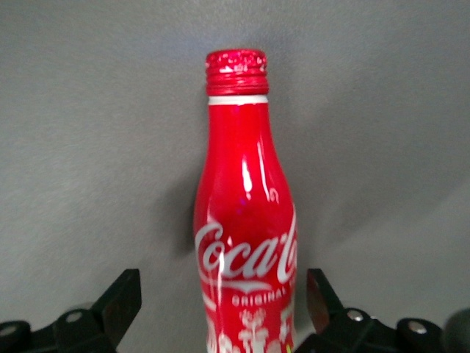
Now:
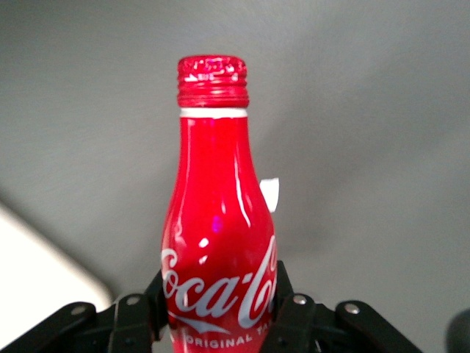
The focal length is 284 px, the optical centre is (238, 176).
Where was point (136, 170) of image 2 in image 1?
[38, 214]
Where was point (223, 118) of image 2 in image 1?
moved
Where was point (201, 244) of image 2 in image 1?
moved
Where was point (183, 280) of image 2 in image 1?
moved
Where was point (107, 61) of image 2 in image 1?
out of view
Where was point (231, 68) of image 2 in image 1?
moved
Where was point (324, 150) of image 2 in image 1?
[331, 155]
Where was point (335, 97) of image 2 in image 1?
[341, 69]
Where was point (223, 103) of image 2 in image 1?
moved
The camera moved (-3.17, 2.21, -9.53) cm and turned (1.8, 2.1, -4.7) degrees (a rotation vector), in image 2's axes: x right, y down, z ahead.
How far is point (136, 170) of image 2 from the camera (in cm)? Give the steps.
In image 1: (38, 214)
Lens distortion: small
Without the rotation = (38, 214) rotated by (-1.8, -2.1, 4.7) degrees = (18, 207)
Disparity in x = 18 - 136 = -118 px
Pixels from centre = 18 - 238 = -220 px
Depth = (focal length · move right - pixels from centre · move ahead) / disparity = (284 · (-3.17) - (-220) · (-9.53)) / (-118) = (-900.28 - 2096.6) / (-118) = -2996.88 / (-118) = 25.4 cm
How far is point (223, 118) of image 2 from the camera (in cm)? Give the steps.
In image 1: it moved, so can't triangulate
Estimated depth ≈ 10.6 cm
